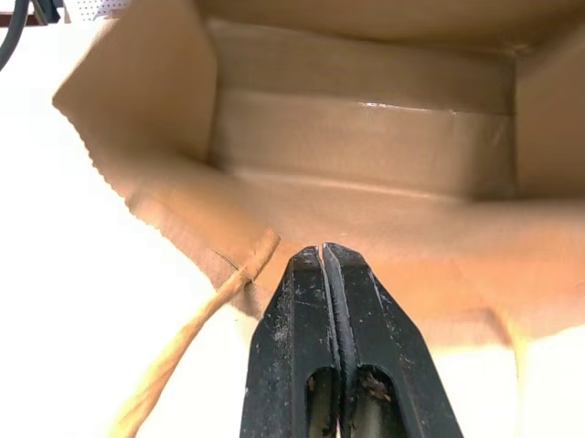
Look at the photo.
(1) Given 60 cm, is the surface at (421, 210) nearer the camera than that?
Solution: Yes.
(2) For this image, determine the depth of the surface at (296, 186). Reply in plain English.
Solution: Roughly 25.2 cm from the viewpoint.
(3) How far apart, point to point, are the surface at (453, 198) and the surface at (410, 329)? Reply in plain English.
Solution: Just about 21.2 cm.
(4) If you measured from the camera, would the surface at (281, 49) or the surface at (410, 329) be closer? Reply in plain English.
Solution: the surface at (410, 329)
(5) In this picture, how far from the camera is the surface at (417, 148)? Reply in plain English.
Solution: Roughly 25.6 cm from the viewpoint.
